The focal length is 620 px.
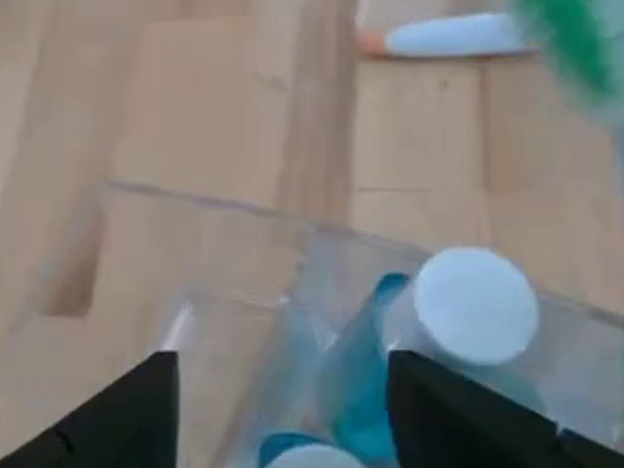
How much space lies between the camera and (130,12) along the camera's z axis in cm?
26.4

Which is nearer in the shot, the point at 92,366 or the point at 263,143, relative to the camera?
the point at 92,366

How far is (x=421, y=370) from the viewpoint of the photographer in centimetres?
9.6

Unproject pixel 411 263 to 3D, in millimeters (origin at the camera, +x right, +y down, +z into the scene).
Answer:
(32, 10, 212)

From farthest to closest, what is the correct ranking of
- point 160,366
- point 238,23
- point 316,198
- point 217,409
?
1. point 238,23
2. point 316,198
3. point 217,409
4. point 160,366

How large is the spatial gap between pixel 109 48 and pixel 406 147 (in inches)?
5.21

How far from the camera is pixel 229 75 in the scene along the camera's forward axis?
0.812 feet

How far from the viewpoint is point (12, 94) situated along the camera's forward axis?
0.25 metres

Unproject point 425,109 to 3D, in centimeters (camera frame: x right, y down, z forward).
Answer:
(4.0, -4.5, 23.4)

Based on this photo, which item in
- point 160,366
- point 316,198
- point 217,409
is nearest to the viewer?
point 160,366

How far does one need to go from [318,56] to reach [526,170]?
88 mm

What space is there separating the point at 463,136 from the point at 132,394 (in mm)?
176

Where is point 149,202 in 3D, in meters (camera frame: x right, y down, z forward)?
(-0.062, -0.012, 0.229)

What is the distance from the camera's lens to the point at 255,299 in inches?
8.33

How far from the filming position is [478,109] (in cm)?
23.2

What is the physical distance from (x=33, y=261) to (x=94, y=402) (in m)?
0.17

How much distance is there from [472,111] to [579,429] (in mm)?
112

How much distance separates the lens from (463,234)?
21.5cm

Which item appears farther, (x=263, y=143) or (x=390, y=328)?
(x=263, y=143)

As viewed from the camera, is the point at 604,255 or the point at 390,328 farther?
the point at 604,255

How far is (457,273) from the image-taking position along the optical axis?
121mm

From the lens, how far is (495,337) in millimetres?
115

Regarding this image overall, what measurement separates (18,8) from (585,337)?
0.27 m
